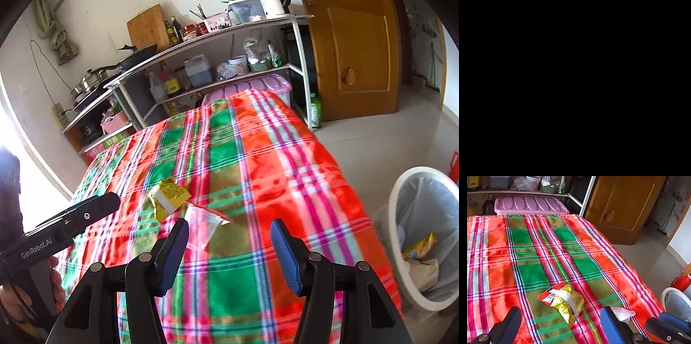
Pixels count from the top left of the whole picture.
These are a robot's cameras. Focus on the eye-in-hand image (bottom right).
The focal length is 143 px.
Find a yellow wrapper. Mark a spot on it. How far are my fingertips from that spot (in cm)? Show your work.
Where the fingertips would meet: pixel (561, 307), depth ≈ 13.1 cm
Yellow wrapper: pixel (563, 302), depth ≈ 18.2 cm
Forward = object depth - fingertip depth = 18.2 - 13.1 = 5.1 cm
Right of the fingertips ≈ 0.3 cm
Down from the fingertips ≈ 0.6 cm
Straight-line distance = √(forward² + right² + down²) = √(5.1² + 0.3² + 0.6²) = 5.1 cm
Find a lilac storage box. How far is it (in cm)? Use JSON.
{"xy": [531, 204], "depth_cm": 95.1}
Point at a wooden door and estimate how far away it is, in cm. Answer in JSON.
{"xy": [635, 184], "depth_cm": 102.2}
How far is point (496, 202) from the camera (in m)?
0.88
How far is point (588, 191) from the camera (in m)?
0.88
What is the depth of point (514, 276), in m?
0.22
